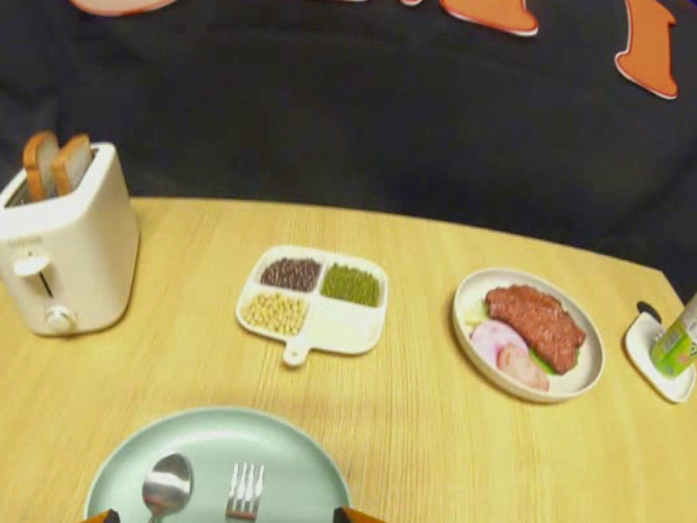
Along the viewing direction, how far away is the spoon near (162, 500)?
About 262mm.
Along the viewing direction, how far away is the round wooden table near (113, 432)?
About 319mm.
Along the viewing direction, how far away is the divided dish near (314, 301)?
About 491mm.
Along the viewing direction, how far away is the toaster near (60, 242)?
About 330mm.
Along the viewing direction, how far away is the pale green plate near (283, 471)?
About 310mm.
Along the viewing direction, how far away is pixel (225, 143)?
About 717mm.
